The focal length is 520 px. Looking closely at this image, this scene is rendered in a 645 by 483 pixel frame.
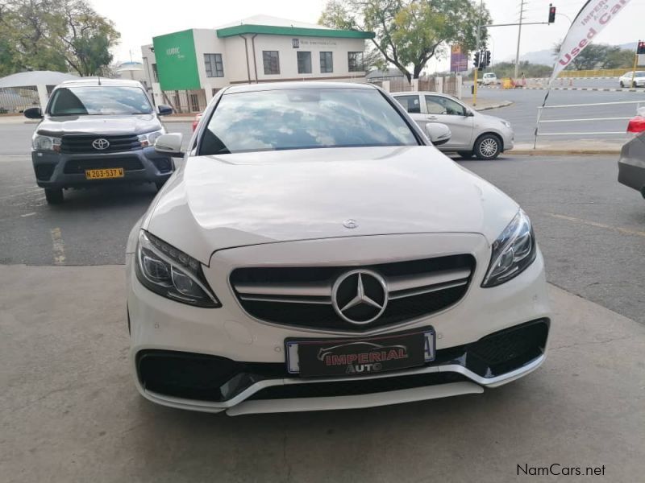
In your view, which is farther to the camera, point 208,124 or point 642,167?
point 642,167

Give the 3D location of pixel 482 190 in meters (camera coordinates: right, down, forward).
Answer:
(0.78, -0.25, 2.52)

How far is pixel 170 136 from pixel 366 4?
4542 centimetres

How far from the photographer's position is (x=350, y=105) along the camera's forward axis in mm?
3676

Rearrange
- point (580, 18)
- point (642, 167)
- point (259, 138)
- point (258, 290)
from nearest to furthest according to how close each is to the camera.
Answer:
point (258, 290), point (259, 138), point (642, 167), point (580, 18)

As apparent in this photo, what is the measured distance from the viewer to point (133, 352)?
2035mm

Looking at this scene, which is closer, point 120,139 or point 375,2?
point 120,139

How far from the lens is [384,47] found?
4462 centimetres

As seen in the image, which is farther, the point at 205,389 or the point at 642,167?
the point at 642,167

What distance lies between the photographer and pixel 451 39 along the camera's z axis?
144 ft

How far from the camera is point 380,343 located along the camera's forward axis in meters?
1.92

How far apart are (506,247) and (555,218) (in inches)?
152

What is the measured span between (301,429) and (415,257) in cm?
91

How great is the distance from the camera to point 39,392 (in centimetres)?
259

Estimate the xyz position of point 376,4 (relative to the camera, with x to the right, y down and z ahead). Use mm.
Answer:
(4553, -20163, 44094)

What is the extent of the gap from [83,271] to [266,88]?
7.23 feet

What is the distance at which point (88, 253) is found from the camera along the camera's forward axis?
195 inches

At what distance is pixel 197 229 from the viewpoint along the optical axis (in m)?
2.09

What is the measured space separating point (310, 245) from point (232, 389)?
2.02 ft

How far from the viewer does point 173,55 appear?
3675 centimetres

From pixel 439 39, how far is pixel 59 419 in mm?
45680

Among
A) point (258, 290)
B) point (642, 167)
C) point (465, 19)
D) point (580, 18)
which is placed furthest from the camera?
point (465, 19)

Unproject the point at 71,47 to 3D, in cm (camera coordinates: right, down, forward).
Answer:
(-2455, -1903, 5075)
